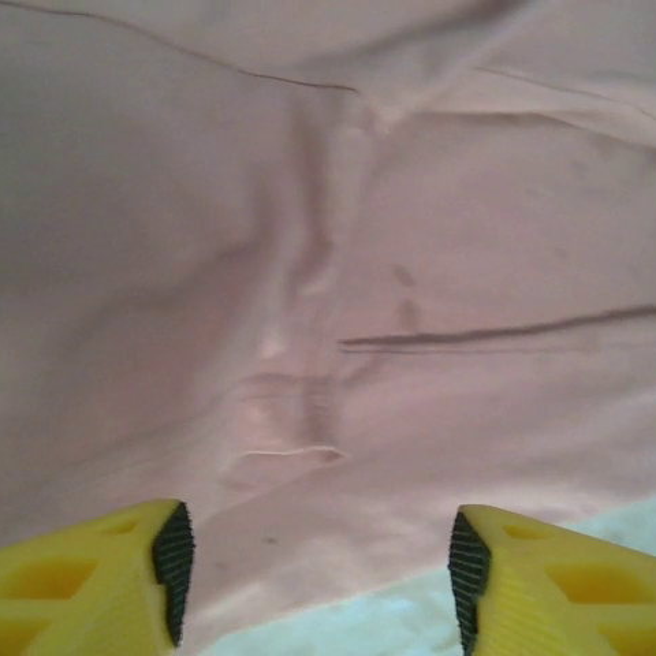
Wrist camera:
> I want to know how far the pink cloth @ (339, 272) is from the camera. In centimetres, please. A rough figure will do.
19
